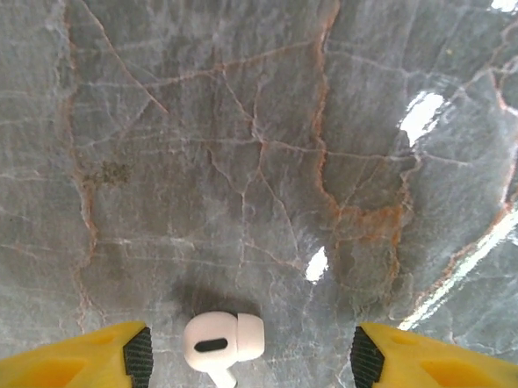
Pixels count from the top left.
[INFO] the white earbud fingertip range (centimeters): 0.9
